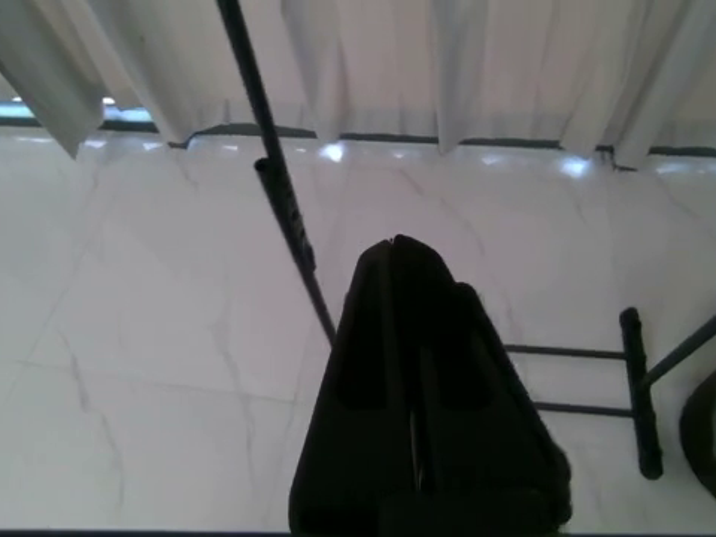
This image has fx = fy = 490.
I'm trying to figure out if the surface at (x=181, y=507) or the surface at (x=712, y=227) is closer to the camera. Which?
surface at (x=181, y=507)
depth from camera for the surface at (x=364, y=146)
Give it in meters. Leave out the unit.
1.65
Could you work out the distance between the surface at (x=712, y=227) and the surface at (x=364, y=146) (meters)? Leave out the unit.
1.06
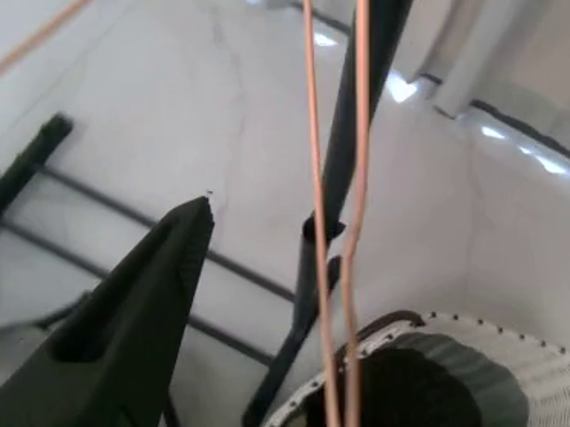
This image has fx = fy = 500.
I'm trying to figure out if the surface at (x=423, y=340) or the surface at (x=22, y=130) is closer to the camera. Which?
surface at (x=423, y=340)
depth from camera for the surface at (x=127, y=227)
Give it in meters. Leave out the unit.
1.17
Could you work out the distance between the surface at (x=48, y=282) and the surface at (x=245, y=136) (meters)? Leave out the unit.
0.54
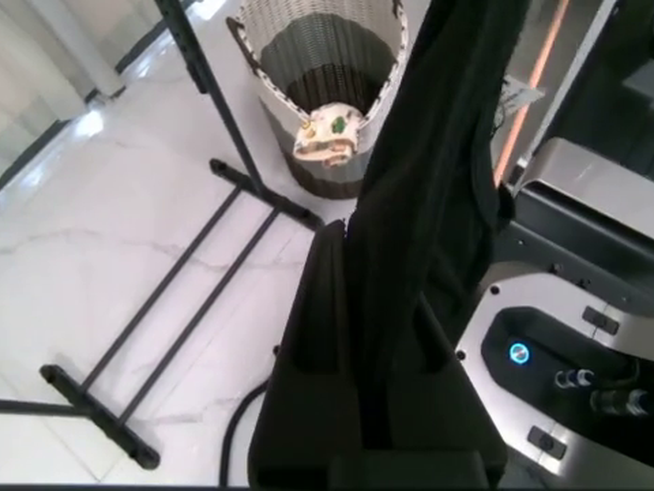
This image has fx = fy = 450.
I'm trying to figure out if the surface at (x=601, y=302) or the surface at (x=361, y=44) is closer to the camera. Which?
surface at (x=601, y=302)
depth from camera for the surface at (x=23, y=315)
Give it in meters. Leave out the unit.
1.21
Could you work out the distance between the surface at (x=23, y=315) and the surface at (x=135, y=322) (meters)? Leave out the unit.
0.35
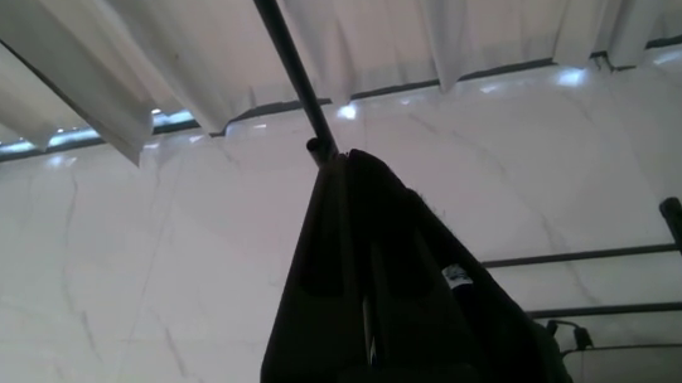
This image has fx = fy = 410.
I'm trying to figure out if the surface at (x=18, y=158) or the surface at (x=238, y=199) is closer to the camera. Which?
surface at (x=238, y=199)
depth from camera for the surface at (x=254, y=231)
Give it in meters. Leave out the unit.
1.43
Could you work out the distance between the surface at (x=150, y=301) and the surface at (x=441, y=137) (meters)? Leave out the unit.
1.16
